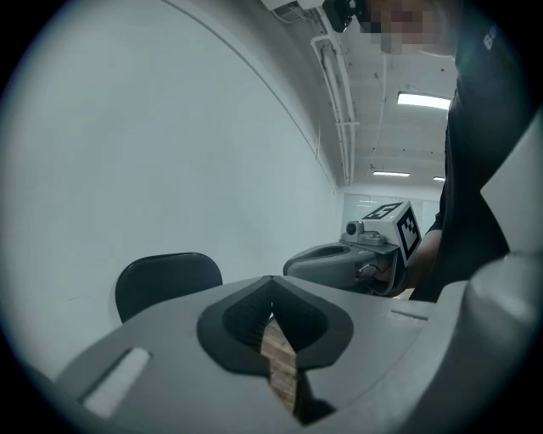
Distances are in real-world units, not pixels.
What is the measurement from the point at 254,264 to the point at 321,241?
7.345ft

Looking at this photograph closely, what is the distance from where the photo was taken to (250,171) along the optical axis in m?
0.751

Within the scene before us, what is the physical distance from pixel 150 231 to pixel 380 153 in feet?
17.277

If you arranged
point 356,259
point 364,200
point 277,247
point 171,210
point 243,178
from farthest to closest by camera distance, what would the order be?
point 364,200 > point 277,247 > point 243,178 > point 171,210 > point 356,259

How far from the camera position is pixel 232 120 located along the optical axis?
1.913 feet

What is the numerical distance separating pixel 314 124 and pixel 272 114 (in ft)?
3.951

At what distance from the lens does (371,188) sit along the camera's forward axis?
400.2cm

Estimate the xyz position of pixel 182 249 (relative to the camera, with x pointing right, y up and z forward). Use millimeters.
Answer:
(-366, -151, 473)

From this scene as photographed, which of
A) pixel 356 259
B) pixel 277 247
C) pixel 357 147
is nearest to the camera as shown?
pixel 356 259

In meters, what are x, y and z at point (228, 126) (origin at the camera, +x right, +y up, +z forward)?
(-0.211, 0.457, 0.575)

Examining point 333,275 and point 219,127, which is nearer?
point 333,275

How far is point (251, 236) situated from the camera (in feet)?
2.687

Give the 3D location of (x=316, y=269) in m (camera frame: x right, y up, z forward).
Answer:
(0.044, -0.052, 0.110)

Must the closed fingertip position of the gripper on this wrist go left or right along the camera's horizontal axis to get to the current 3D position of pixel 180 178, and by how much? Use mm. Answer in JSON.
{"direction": "left", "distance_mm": 363}

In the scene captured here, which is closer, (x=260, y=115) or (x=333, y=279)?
(x=333, y=279)

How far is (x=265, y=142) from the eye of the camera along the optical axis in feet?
2.730

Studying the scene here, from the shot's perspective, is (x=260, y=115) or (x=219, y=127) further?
(x=260, y=115)

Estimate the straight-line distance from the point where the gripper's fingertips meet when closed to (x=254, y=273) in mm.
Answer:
872

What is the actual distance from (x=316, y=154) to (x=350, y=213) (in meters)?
3.660

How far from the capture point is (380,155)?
3.215 metres

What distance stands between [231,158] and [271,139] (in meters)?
0.421

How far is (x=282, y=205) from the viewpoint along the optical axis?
1102mm

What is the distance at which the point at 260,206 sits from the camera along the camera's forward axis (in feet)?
2.852

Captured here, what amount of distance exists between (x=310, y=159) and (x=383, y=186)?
4.253 m

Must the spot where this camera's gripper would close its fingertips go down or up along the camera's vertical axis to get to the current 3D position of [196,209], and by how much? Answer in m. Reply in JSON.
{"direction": "up", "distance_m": 0.073}

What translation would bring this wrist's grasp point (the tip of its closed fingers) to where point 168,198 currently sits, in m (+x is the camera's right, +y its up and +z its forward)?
(-0.394, 0.113, 0.305)

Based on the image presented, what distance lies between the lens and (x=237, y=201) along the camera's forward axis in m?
0.702
